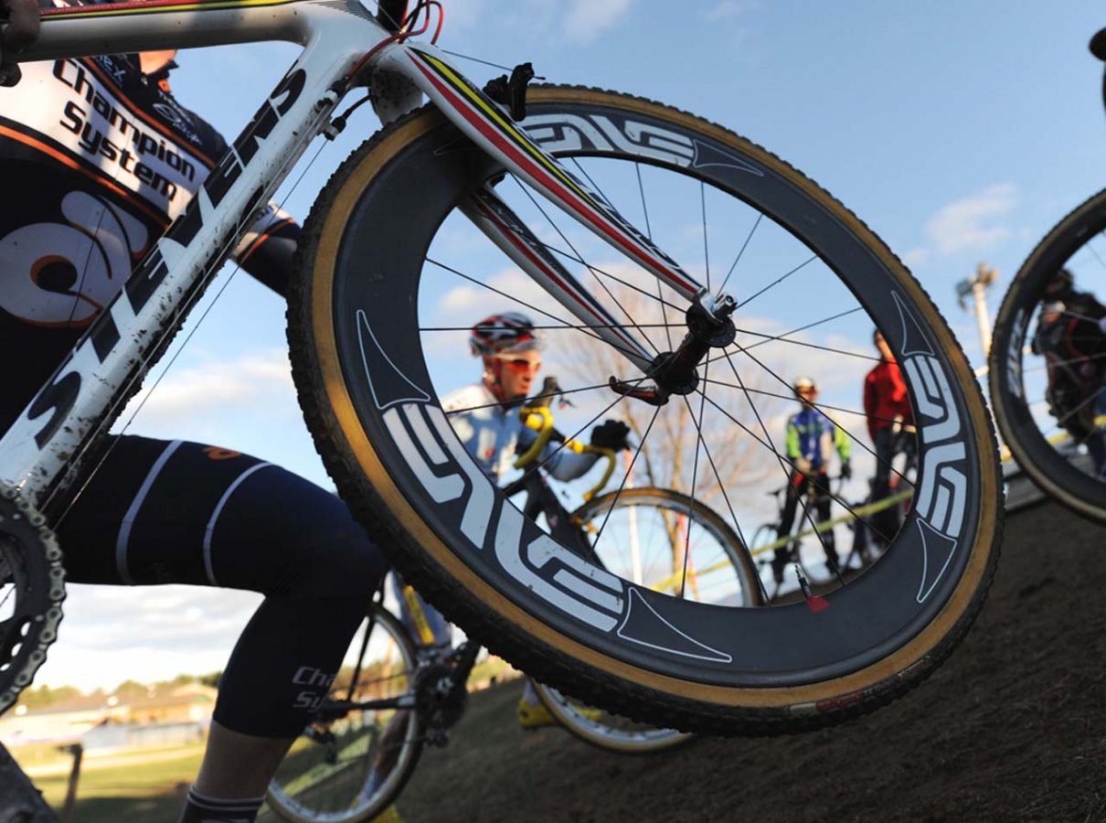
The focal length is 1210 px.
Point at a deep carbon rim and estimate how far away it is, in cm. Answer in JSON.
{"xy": [707, 653], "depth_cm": 108.5}
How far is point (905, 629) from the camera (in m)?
1.157
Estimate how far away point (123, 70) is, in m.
1.385
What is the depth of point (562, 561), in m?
1.111
